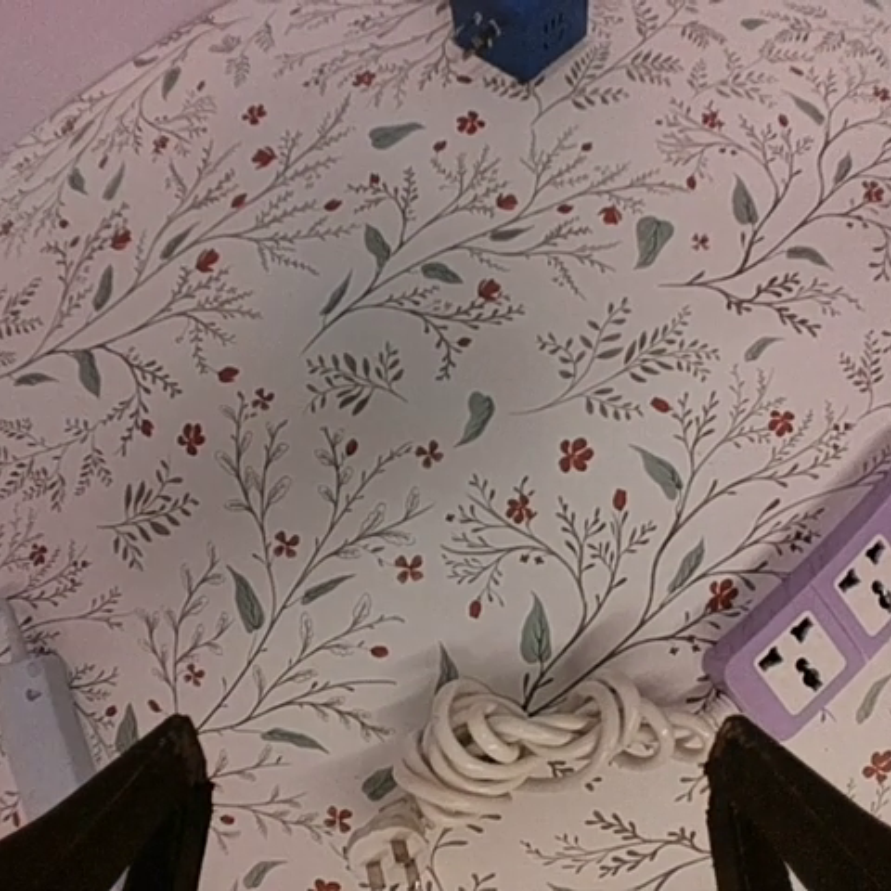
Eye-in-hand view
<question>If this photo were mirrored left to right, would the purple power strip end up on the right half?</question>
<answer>No.</answer>
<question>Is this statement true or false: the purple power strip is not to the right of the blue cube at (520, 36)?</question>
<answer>False.</answer>
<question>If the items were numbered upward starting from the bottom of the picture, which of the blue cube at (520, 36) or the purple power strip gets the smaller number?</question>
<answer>The purple power strip.</answer>
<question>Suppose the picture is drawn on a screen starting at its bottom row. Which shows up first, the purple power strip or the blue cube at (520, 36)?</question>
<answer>The purple power strip.</answer>
